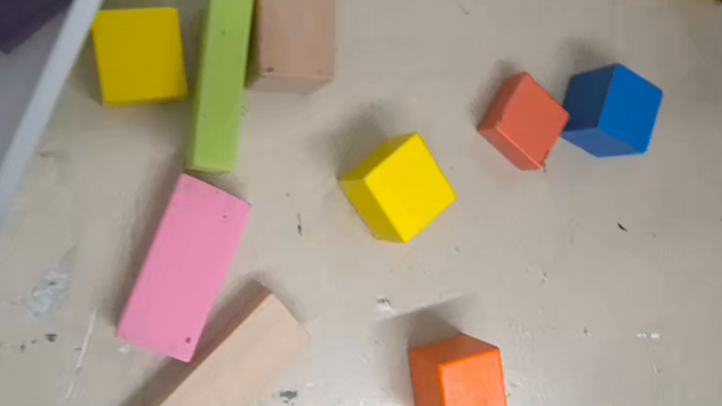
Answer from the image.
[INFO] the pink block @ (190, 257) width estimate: 1.1 in.
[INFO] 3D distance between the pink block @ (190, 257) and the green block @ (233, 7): 3.3 in.
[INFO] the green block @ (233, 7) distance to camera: 8.6 in.
